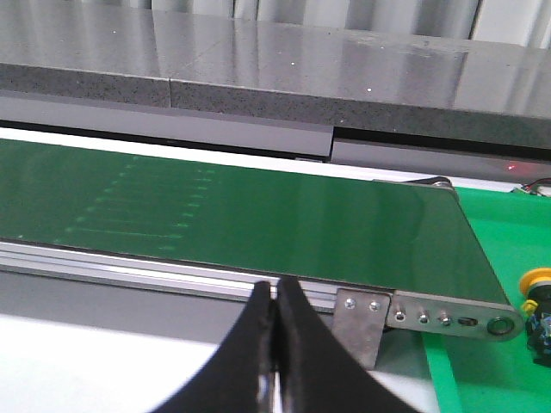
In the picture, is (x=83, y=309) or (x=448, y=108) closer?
(x=83, y=309)

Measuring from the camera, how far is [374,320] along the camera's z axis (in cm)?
28.1

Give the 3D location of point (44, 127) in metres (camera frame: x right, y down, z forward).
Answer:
(-0.331, -0.100, 0.619)

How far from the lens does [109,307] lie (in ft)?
1.110

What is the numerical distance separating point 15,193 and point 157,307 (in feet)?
0.473

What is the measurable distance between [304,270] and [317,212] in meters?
0.076

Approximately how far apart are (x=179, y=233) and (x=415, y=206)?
201mm

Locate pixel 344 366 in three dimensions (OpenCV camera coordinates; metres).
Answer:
(0.012, 0.029, 0.073)

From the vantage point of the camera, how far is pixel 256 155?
60.7cm

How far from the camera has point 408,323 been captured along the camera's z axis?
27.7 centimetres

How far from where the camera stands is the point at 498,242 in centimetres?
45.6

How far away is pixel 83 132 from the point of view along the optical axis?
617mm

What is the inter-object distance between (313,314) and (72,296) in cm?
31.1

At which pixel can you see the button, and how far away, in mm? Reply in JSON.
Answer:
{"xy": [535, 282], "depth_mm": 355}

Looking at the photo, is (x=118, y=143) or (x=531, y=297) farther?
(x=118, y=143)

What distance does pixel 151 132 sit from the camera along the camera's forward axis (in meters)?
0.603

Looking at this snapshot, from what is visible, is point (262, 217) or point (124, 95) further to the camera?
point (124, 95)

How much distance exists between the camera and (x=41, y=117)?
61.0 cm
